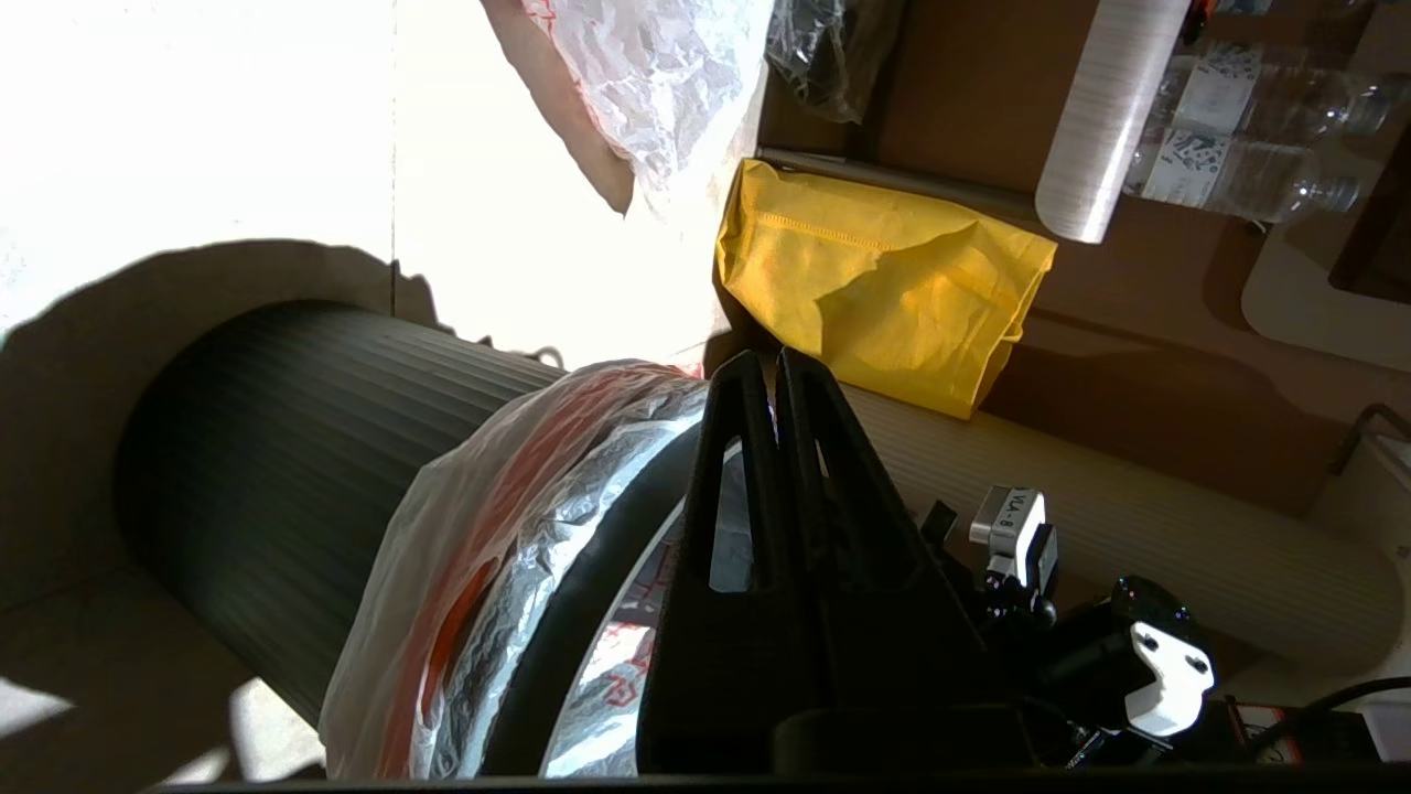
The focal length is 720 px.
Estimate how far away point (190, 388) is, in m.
0.358
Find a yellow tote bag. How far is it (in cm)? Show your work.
Location: (883, 287)
Edge pixels: (719, 231), (1021, 334)
Size in the image = √((1021 − 719)² + (334 − 231)²) = 319 px
True size ≈ 34.3 cm
Distance = focal length × true size ÷ size in the image = 720 × 34.3 ÷ 319 = 77.4 cm
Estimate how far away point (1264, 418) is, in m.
0.873
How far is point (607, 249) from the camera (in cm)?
65.4
